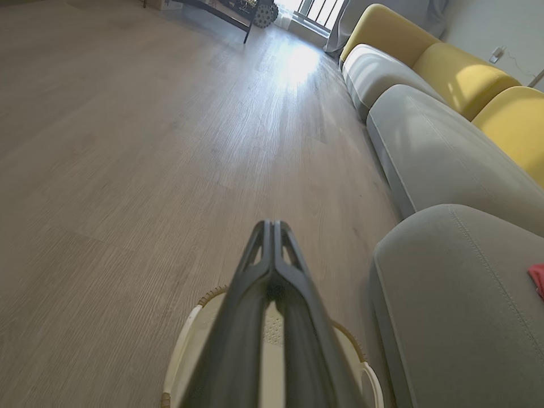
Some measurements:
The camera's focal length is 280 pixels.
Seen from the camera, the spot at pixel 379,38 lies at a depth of 254 cm.
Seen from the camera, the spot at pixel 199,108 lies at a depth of 113 cm.
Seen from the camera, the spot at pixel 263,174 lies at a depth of 98 cm.
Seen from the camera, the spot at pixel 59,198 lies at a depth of 61 cm.
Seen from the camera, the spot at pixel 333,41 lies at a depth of 320 cm.
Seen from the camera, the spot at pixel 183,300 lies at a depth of 56 cm.
